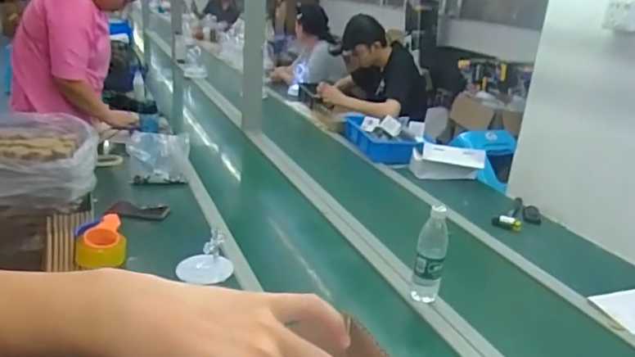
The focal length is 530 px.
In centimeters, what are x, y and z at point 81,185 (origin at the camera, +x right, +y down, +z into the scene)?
(-69.4, 2.0, 154.5)

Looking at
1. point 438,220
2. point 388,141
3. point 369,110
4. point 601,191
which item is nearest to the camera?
point 438,220

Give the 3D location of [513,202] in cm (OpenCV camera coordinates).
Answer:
(64.6, 8.0, 173.3)

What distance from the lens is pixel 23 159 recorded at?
1510 millimetres

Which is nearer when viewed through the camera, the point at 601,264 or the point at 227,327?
the point at 227,327

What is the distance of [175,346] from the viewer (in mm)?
277

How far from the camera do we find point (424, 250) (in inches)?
46.59

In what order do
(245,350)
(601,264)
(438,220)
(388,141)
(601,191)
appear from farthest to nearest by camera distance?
1. (388,141)
2. (601,191)
3. (601,264)
4. (438,220)
5. (245,350)

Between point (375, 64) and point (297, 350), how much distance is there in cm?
239.9

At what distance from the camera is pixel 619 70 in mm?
1576

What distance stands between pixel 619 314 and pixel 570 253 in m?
0.413

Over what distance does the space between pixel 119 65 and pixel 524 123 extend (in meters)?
1.929

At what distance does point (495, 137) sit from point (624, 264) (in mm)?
873

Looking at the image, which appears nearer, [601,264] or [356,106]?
[601,264]

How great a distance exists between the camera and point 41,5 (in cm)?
186.4

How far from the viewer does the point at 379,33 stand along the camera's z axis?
2.412 m

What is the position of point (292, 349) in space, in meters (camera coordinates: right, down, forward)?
(-0.014, 0.098, 0.302)

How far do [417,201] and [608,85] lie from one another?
739mm

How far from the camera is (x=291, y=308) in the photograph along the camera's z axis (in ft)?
1.050

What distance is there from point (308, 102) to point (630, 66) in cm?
148.5

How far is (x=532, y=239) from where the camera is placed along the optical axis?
1.635 metres

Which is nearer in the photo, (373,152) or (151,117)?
(151,117)

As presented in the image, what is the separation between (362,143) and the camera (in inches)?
86.19
